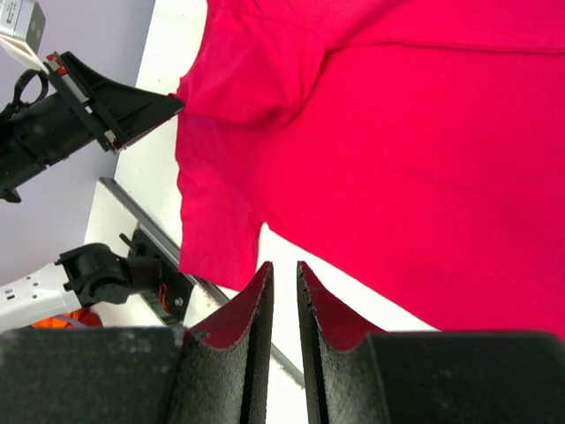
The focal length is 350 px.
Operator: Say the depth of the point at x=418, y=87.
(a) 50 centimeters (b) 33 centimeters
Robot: (b)
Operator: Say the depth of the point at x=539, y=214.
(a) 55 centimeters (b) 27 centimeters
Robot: (b)
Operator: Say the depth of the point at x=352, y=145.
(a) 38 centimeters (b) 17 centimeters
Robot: (a)
